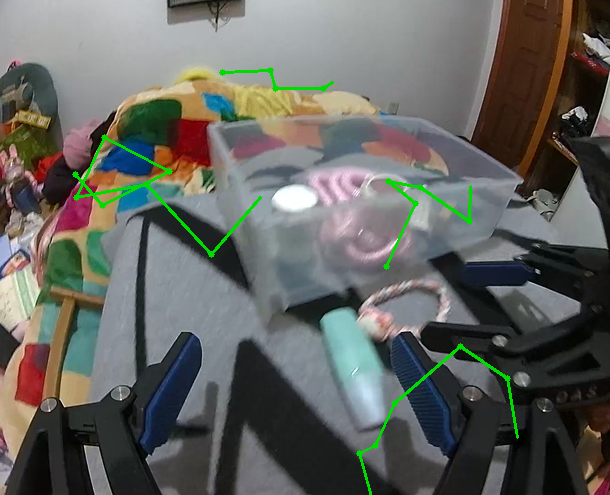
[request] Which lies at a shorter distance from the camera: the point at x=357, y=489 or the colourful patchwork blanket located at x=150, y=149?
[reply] The point at x=357, y=489.
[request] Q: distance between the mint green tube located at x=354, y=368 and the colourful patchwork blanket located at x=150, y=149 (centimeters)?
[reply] Around 59.7cm.
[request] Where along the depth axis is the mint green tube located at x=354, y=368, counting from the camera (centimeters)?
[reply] Around 13.4cm.
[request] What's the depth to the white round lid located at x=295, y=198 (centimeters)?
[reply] Around 17.8cm.
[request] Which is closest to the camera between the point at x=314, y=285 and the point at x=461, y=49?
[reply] The point at x=314, y=285.
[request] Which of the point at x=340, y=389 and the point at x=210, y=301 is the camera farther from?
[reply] The point at x=210, y=301.
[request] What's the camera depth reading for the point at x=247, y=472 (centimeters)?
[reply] Around 10.0cm.
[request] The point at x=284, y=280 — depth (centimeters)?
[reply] Around 15.5cm.
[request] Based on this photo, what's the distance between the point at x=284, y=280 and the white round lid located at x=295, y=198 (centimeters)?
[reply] Around 5.5cm.
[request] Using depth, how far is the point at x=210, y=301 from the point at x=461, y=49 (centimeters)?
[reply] Around 244.3cm.
